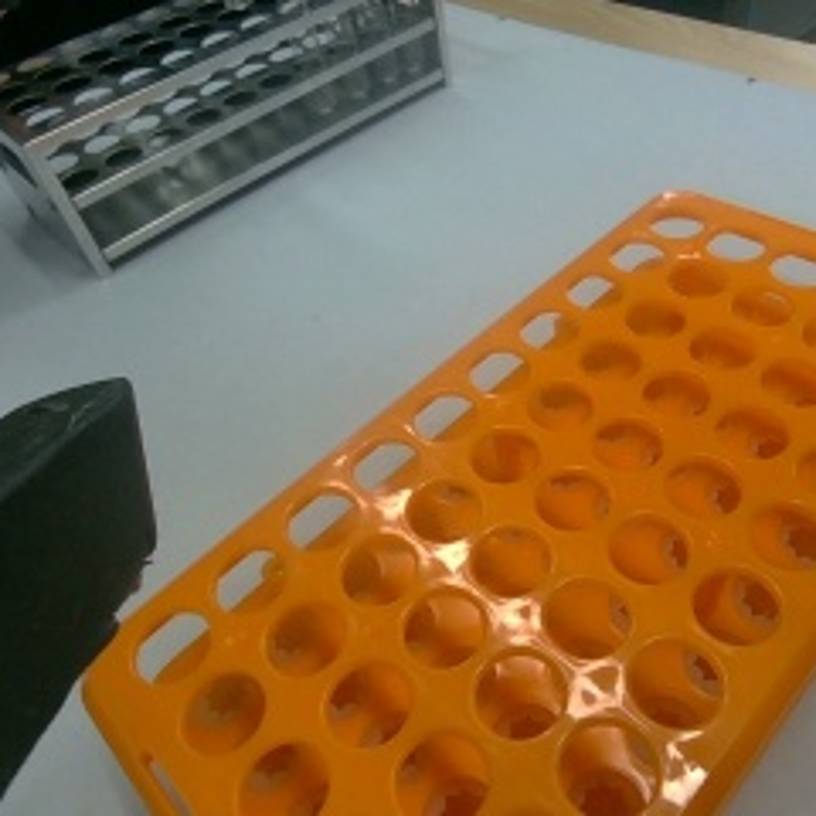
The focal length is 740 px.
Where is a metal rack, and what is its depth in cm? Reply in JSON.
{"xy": [137, 124], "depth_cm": 35.9}
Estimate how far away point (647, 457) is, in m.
0.195
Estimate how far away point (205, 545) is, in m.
0.249
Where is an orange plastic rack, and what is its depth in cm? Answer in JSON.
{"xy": [515, 620], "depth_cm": 16.2}
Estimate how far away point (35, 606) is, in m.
0.067
